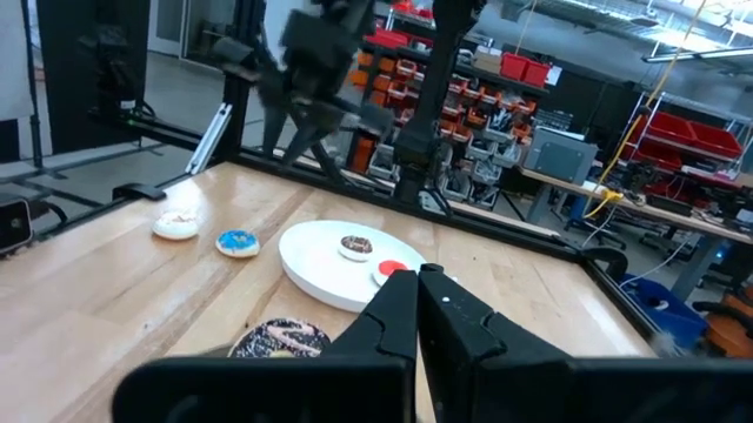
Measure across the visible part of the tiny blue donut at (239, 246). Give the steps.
Real size ~ 4.7 cm
Opposite edges: (217, 243), (259, 243)
Size in pixels = 259 - 217 = 42 px
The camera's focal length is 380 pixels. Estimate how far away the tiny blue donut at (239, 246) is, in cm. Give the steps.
Distance = focal length * real size / size in pixels = 380 * 4.7 / 42 = 42.5 cm
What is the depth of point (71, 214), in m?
0.424
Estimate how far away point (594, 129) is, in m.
3.573
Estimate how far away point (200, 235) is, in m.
0.455
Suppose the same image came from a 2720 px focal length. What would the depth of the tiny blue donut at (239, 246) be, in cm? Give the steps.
Distance = focal length * real size / size in pixels = 2720 * 4.7 / 42 = 304.4 cm
